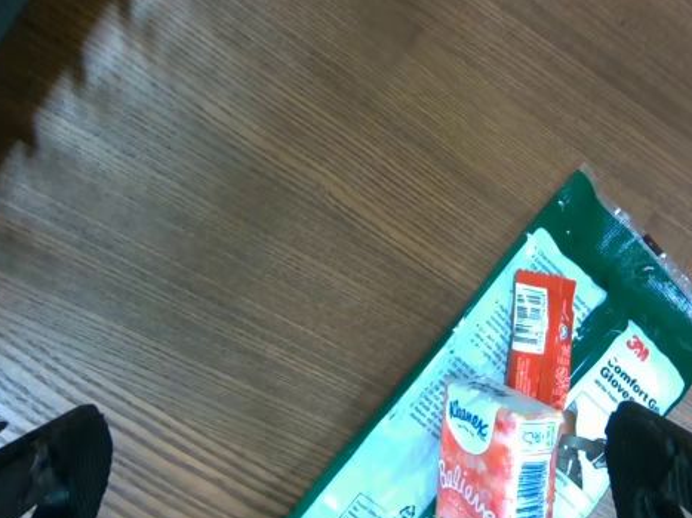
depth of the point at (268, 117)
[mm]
226 mm
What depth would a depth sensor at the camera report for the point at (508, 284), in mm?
236 mm
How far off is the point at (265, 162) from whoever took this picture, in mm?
226 mm
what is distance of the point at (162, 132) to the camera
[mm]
218 mm
